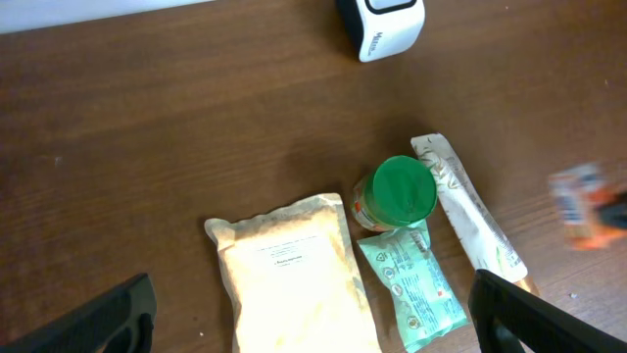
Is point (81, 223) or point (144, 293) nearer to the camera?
point (144, 293)

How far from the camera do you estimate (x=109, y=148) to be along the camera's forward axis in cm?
35.0

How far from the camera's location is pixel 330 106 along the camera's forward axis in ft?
1.33

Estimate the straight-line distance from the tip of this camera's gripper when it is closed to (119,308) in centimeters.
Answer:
5.0

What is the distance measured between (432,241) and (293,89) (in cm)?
25.3

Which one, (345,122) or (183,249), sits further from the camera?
(345,122)

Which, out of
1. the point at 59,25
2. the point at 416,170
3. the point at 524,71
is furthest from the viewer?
the point at 524,71

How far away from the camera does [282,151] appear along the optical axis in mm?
380

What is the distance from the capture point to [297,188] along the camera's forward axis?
37.1cm

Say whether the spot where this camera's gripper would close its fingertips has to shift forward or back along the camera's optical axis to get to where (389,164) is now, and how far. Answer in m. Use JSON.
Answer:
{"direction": "forward", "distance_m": 0.210}

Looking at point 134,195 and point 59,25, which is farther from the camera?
point 59,25

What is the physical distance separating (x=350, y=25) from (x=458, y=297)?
0.37m

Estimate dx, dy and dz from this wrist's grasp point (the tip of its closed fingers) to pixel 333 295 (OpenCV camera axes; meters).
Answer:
(0.021, 0.089, 0.234)

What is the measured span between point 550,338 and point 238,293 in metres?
0.28

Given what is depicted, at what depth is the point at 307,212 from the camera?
0.35m

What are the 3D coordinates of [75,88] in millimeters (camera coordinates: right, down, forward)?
(-274, -102, 362)

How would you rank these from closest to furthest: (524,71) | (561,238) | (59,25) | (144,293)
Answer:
1. (144,293)
2. (59,25)
3. (561,238)
4. (524,71)

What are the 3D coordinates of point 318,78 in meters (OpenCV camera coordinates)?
(0.006, -0.128, 0.415)

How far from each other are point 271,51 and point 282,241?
0.810 feet

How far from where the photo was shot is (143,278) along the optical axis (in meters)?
0.09

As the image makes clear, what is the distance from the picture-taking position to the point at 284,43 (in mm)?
421

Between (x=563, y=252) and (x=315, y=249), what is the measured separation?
32.6cm

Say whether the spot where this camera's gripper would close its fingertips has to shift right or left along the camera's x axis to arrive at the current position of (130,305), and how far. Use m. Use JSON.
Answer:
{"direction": "left", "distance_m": 0.048}

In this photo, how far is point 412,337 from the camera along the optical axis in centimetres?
32.1

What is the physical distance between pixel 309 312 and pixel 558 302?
12.26 inches

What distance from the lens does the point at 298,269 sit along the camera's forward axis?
0.33 m

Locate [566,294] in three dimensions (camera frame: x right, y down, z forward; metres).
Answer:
(0.312, 0.145, 0.389)
